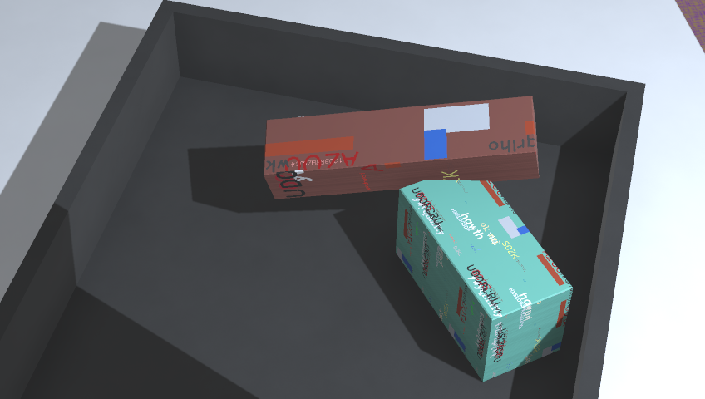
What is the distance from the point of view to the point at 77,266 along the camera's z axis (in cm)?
100.8

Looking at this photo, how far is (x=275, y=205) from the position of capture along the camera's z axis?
1.07m

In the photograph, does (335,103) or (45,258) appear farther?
(335,103)

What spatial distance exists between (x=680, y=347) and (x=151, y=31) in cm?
48.4

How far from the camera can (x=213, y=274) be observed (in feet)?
3.35

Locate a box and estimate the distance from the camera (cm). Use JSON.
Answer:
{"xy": [482, 273], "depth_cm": 93.3}

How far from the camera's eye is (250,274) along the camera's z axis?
1.02m

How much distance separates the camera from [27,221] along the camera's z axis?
1.06 m

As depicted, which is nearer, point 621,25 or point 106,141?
point 106,141

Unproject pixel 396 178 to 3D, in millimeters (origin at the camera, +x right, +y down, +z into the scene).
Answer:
(32, -15, 990)

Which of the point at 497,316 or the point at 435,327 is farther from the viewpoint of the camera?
the point at 435,327

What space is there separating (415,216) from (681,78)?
1.120 ft

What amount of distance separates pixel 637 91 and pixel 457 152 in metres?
0.18

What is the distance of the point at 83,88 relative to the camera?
116.4cm

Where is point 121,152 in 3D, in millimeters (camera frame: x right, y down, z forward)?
(-180, -37, 1057)

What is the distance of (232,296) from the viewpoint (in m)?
1.01

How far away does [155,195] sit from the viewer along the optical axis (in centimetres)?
107.5

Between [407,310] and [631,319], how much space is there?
0.545ft
